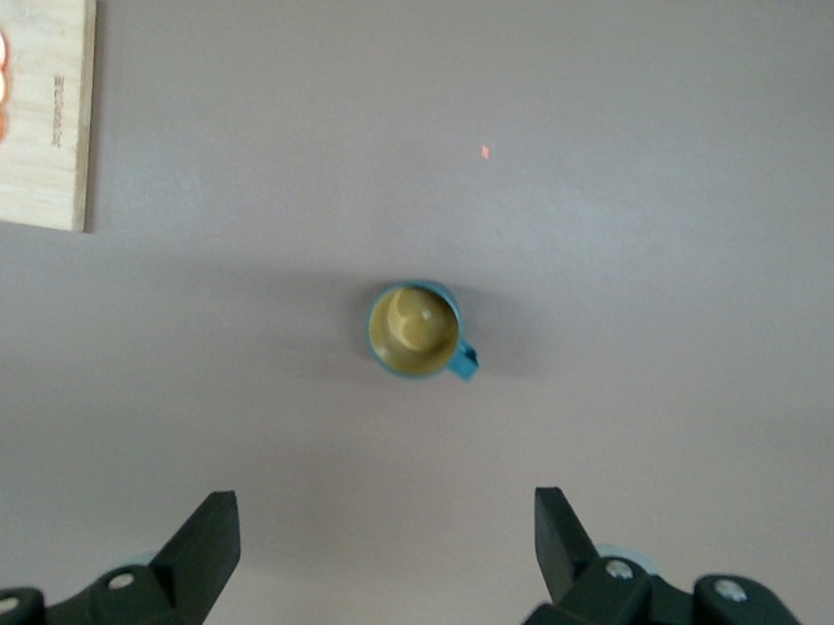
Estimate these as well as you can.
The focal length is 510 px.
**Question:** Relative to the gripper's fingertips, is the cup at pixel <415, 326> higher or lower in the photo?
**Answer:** The cup at pixel <415, 326> is higher in the photo.

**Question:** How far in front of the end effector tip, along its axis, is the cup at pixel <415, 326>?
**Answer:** That'd be 34.9 centimetres.

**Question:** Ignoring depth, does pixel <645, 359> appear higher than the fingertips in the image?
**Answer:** Yes.

